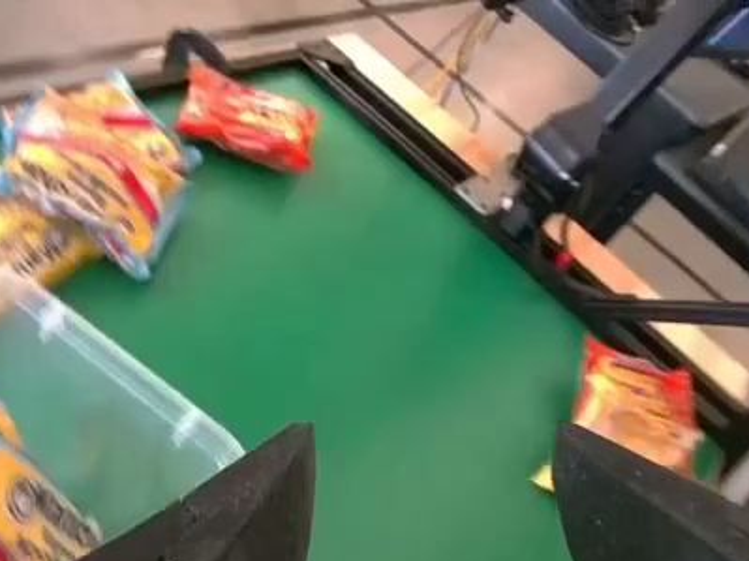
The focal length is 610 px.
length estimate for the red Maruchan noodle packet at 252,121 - 13.4 centimeters
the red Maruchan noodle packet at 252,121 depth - 63.7 centimeters
